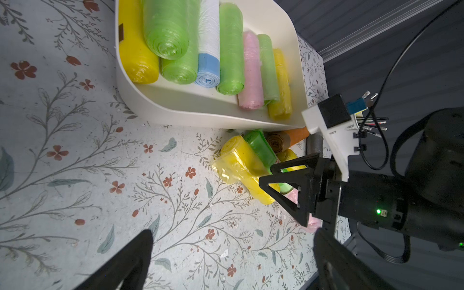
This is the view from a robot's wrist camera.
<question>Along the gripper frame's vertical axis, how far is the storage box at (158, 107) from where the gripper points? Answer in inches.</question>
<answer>The gripper's vertical error to the storage box at (158, 107), expressed in its own frame, is 1.9 in up.</answer>
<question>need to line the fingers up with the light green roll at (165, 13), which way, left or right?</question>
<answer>The answer is left.</answer>
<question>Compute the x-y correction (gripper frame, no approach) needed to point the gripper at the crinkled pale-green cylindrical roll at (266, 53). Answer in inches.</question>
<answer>It's 2.9 in right and 3.7 in up in the gripper's frame.</answer>
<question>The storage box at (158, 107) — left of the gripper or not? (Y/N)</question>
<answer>Y</answer>
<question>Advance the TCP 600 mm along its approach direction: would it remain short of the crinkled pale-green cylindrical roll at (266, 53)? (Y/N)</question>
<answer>N</answer>
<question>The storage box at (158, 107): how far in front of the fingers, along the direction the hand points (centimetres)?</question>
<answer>Roughly 9.2 cm.</answer>
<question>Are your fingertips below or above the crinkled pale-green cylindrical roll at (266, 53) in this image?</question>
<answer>In the image, the fingertips are below the crinkled pale-green cylindrical roll at (266, 53).</answer>
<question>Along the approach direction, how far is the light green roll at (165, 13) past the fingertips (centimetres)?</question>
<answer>14.5 cm or so.</answer>
